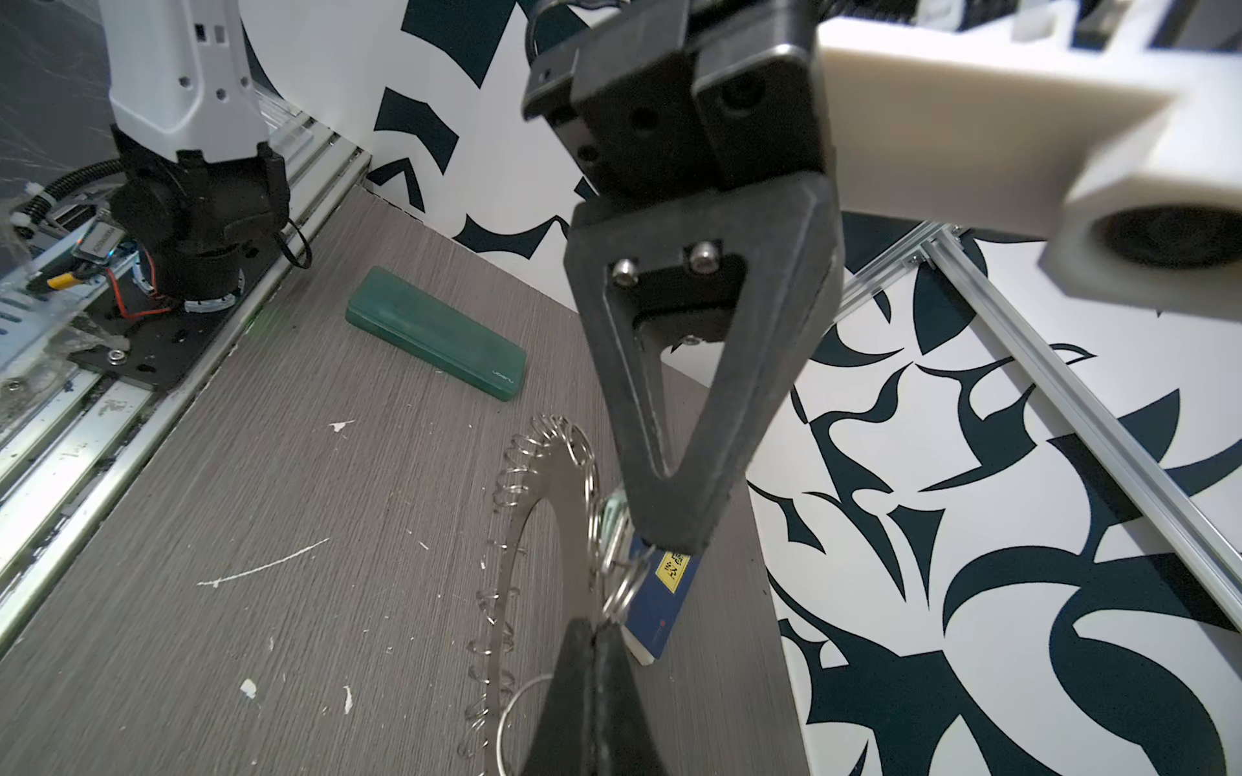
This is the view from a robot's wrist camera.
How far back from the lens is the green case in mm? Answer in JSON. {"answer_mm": 471}
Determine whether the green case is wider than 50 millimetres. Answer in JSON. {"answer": true}
